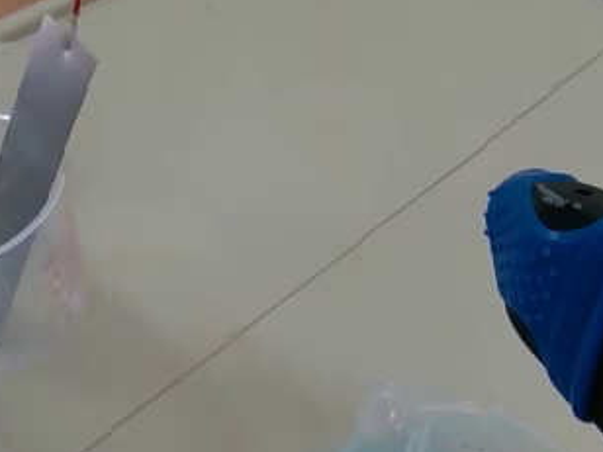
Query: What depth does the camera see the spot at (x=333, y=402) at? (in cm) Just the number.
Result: 34.0
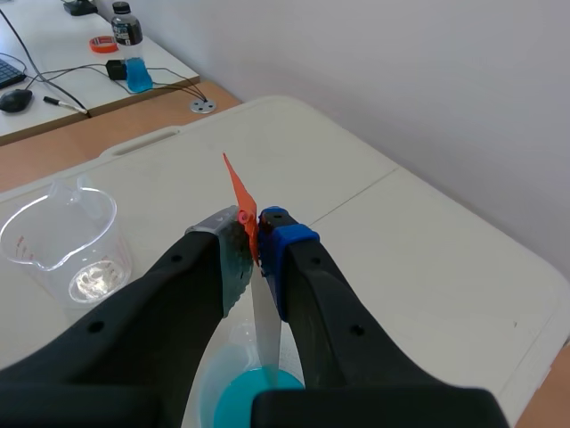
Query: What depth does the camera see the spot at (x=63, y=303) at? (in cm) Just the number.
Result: 32.2
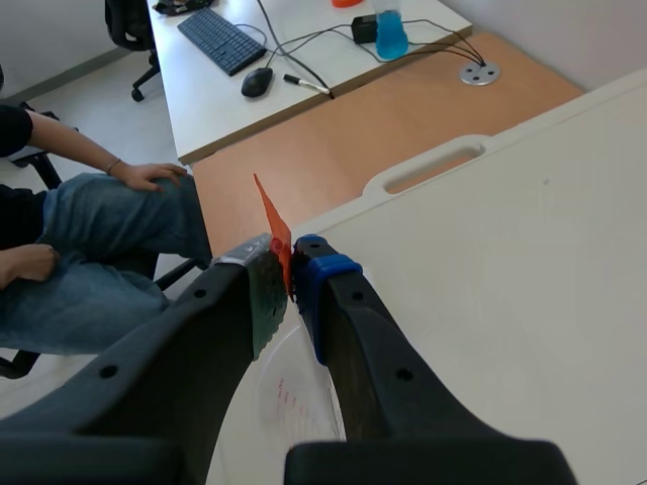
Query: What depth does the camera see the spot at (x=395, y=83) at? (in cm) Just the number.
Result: 80.0
